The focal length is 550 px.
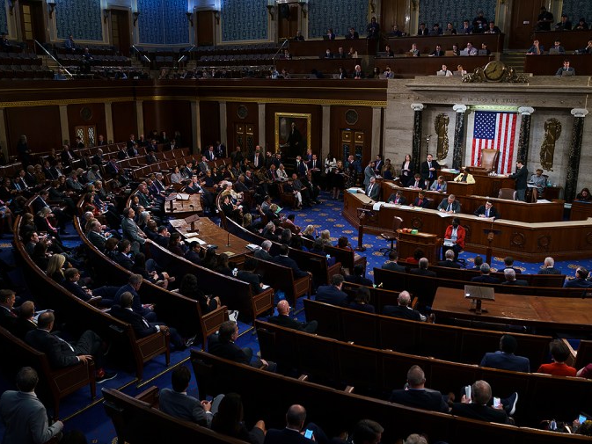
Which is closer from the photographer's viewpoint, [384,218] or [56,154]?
[384,218]

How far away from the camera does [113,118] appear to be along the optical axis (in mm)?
22102

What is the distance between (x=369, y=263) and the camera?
12141 mm

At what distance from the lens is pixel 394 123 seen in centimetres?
1878

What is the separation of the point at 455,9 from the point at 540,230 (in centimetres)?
1187

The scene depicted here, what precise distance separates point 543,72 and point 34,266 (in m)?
14.8

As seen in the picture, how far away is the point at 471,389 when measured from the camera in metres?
5.31

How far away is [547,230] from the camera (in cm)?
1230

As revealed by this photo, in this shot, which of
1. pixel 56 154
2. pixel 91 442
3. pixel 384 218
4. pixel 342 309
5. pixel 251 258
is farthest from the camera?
pixel 56 154

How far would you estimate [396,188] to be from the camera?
15.4m

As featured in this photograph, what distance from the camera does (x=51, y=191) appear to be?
13.8 meters

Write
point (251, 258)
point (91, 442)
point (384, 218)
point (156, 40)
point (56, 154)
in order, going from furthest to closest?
point (156, 40) > point (56, 154) > point (384, 218) > point (251, 258) > point (91, 442)

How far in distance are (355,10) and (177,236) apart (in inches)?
662

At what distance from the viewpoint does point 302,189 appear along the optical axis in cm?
1743

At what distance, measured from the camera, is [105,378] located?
675 centimetres

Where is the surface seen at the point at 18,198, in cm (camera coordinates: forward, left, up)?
(1297, 658, 56)

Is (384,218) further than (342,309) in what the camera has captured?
Yes

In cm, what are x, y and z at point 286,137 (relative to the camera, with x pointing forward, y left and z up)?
(2172, 38, 333)

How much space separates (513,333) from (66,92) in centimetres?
1839

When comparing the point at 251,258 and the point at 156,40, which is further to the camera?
the point at 156,40

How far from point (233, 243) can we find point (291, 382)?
18.7ft

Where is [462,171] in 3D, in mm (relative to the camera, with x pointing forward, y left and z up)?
(16053, -4807, 1477)

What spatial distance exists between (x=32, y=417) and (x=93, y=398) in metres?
1.83
